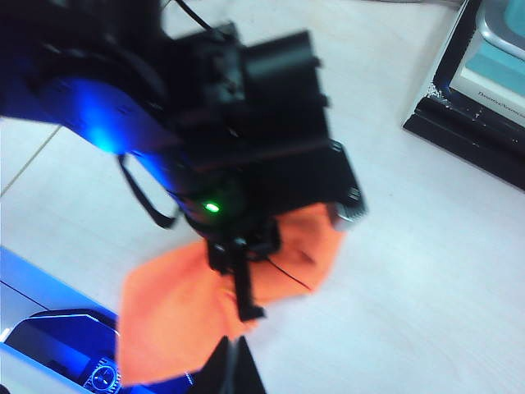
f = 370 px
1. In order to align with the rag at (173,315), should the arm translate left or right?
Left
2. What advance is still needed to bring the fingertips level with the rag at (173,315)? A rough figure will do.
17 cm
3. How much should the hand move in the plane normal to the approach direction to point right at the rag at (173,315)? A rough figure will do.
Left 8 cm, down 19 cm
